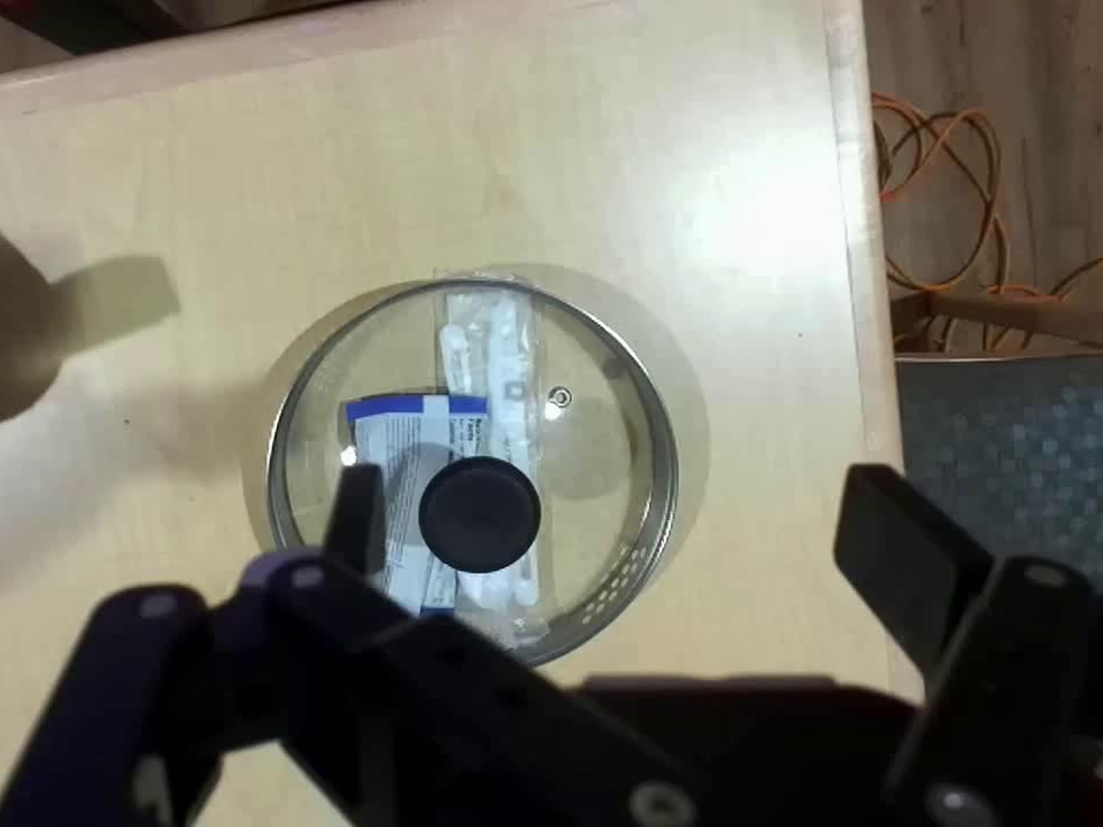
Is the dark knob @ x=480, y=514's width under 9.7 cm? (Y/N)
Y
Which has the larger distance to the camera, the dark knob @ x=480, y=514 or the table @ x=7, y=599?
I'd go with the table.
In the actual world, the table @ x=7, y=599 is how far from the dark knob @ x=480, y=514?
Close to 10.8 in.
